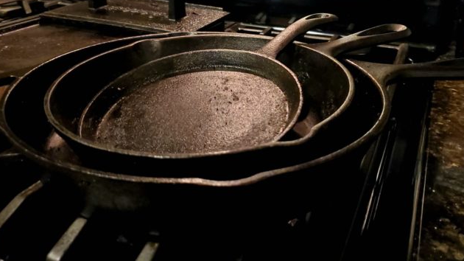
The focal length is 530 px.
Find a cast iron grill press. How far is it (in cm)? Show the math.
Location: (137, 6)
Endpoints: (46, 12), (227, 13)
Span in pixels = √((227 - 46)² + (13 - 12)²) = 181 px
Real span ≈ 23.3 cm
Depth = focal length · real span / span in pixels = 530 · 23.3 / 181 = 68.2 cm
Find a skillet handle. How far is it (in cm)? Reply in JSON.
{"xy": [437, 69], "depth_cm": 44.6}
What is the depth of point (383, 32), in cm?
51.5
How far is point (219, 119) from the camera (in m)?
0.454
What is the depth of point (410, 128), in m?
0.561
